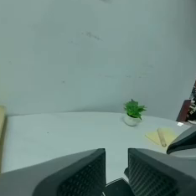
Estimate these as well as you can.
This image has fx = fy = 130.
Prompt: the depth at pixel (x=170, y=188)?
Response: Close to 5.4 cm.

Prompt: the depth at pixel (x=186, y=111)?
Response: Close to 179.3 cm.

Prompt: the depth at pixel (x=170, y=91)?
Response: Close to 109.6 cm.

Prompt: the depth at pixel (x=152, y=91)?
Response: Close to 87.6 cm.

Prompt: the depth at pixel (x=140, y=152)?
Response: Close to 9.8 cm.

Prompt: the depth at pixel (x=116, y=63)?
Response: Close to 57.1 cm.

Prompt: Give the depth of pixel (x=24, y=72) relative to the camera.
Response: Depth: 37.6 cm.

